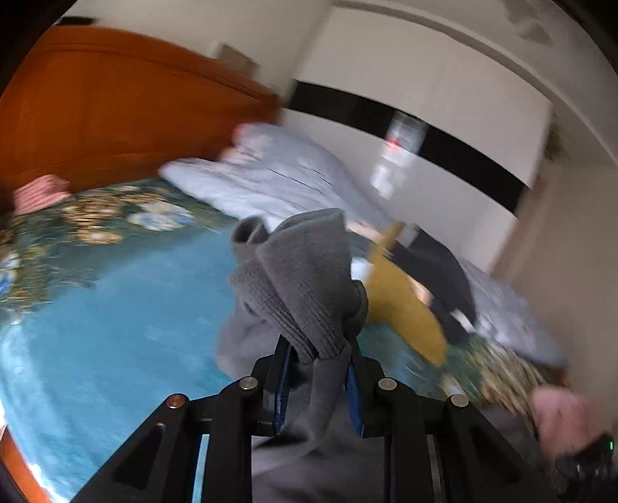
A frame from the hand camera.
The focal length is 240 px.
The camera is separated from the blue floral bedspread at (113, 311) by 27 cm.
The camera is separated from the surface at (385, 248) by 59 cm.
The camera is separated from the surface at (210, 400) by 7 cm.
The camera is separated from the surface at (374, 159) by 167 cm.
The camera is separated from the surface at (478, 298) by 72 cm.
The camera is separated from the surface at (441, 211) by 162 cm.
